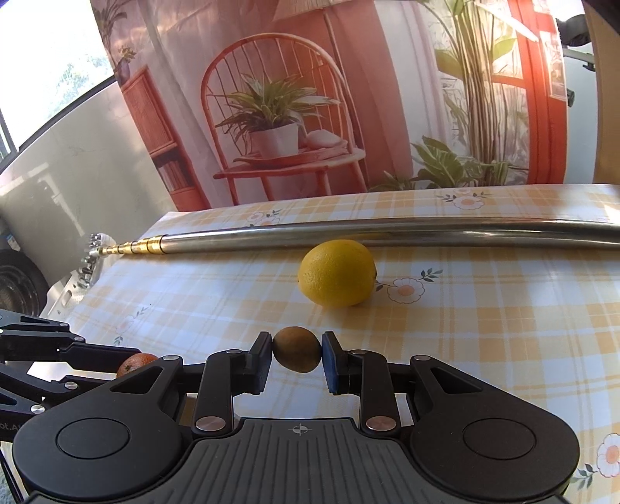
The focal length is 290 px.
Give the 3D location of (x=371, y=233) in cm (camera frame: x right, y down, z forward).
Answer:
(7.0, -3.6, 26.9)

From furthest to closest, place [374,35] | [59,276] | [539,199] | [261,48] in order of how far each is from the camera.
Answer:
[59,276] → [261,48] → [374,35] → [539,199]

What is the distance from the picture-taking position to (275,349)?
0.136 metres

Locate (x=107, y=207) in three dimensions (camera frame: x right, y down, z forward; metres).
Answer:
(-0.863, -0.289, 1.098)

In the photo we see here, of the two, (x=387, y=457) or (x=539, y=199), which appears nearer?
(x=387, y=457)

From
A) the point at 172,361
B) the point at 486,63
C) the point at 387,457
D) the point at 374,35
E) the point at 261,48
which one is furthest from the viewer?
the point at 261,48

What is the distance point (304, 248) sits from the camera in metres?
0.314

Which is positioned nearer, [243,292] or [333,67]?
[243,292]

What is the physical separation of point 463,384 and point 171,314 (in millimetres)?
296

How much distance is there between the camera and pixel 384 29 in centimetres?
40.1

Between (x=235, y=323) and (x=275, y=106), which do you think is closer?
(x=235, y=323)

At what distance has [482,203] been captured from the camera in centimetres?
28.6

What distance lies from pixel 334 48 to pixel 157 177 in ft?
3.123

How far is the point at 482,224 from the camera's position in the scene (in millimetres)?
219

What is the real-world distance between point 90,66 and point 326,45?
129.2cm

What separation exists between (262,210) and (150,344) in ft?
0.846

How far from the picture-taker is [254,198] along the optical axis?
0.849 metres

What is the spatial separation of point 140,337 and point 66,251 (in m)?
1.250

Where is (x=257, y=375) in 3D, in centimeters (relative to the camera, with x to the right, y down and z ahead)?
(-1.4, 3.8, 9.9)

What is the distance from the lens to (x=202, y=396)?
0.219 ft

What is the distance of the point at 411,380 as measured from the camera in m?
0.086

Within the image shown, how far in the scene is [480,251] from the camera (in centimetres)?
22.7

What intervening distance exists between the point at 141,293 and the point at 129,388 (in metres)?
0.331
